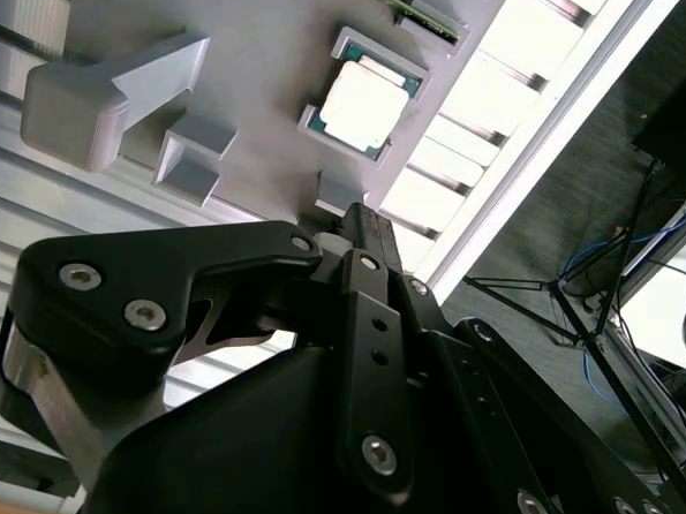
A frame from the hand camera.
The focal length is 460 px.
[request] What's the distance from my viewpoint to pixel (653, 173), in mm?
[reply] Approx. 1175 mm
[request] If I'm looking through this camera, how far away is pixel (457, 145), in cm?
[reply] Approx. 30.4 cm
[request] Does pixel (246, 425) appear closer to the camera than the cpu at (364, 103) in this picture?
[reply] Yes
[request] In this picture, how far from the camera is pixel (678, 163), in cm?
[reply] Approx. 102.3 cm
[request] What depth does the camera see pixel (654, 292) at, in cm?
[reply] Approx. 123.7 cm
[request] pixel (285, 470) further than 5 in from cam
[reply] No
